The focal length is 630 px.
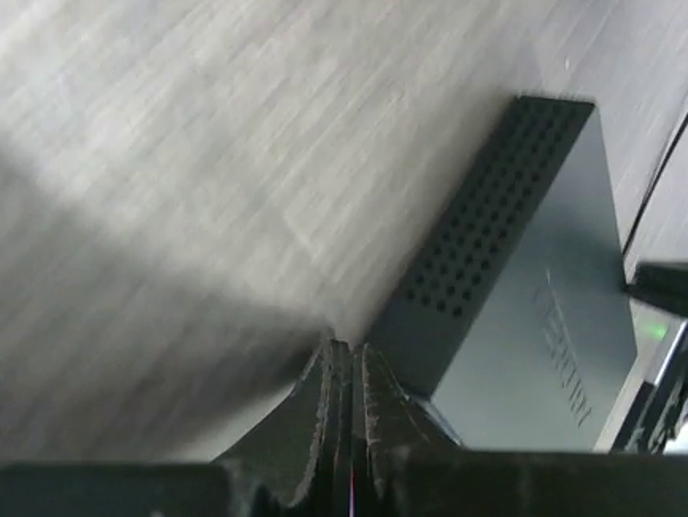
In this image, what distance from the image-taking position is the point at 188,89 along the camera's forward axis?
108 millimetres

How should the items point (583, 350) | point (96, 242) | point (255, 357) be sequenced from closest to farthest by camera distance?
point (96, 242)
point (255, 357)
point (583, 350)

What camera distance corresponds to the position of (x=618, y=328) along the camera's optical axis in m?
0.25

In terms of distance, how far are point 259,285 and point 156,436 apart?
0.04 m

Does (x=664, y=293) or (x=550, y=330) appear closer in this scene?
(x=550, y=330)

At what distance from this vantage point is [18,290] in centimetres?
9.5

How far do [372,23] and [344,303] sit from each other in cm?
6.5

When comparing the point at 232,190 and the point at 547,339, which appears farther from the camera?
the point at 547,339

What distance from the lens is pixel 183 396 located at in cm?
12.4

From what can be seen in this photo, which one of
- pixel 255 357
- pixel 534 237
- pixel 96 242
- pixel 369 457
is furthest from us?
pixel 534 237

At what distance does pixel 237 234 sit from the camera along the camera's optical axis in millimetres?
124

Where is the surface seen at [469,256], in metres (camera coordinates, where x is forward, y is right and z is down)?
(0.165, 0.033, 0.000)

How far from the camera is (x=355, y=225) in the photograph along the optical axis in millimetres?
150

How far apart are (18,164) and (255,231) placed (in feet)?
0.15

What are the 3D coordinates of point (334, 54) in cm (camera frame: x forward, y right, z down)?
(13.1, -0.2, -4.2)

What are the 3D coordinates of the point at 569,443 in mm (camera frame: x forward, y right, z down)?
(241, 89, 73)

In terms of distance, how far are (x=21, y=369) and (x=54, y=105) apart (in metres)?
0.04

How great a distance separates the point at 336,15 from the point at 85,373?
0.08m

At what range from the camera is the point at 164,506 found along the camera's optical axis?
0.03 meters

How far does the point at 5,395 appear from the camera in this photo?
0.10 m

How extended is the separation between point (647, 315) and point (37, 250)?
0.38 meters

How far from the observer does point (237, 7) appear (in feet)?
0.36

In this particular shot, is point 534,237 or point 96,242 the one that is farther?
point 534,237
